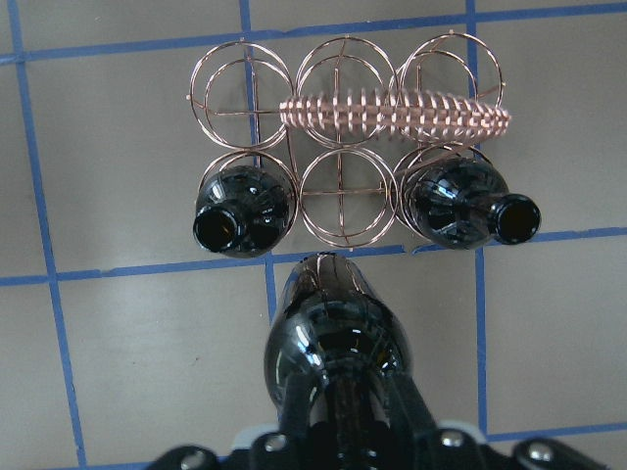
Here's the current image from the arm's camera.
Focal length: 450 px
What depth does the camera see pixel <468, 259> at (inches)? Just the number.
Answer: 20.2
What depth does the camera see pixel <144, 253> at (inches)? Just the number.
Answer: 20.0
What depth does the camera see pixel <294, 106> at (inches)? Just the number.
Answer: 7.2
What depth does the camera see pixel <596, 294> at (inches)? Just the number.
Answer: 20.4
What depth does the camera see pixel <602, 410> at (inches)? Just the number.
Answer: 21.2
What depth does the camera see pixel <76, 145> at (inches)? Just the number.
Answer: 19.3
